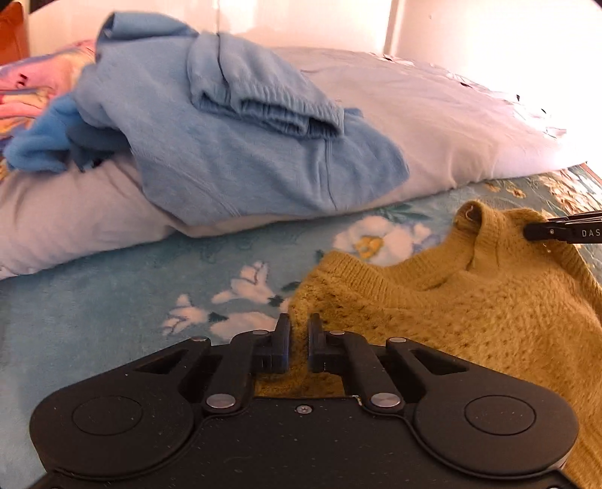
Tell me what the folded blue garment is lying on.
A pale pillow or cushion
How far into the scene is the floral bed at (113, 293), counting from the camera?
17.8 cm.
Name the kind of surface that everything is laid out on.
The items are on a soft teal-blue fabric printed with white flowers, like a blanket on a bed.
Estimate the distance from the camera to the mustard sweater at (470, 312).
15.0 cm.
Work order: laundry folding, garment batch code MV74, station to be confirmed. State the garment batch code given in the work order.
The garment batch code is MV74.
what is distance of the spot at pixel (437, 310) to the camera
15.5 cm.
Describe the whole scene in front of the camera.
A mustard knitted garment is held up by a black gripper in the foreground, with part of another black tool touching it at the right. Behind it, a blue garment lies in a heap on a pale, pillow-like item, with a colourful pink and orange cloth at the left. Everything is over a teal-blue fabric with a floral pattern.
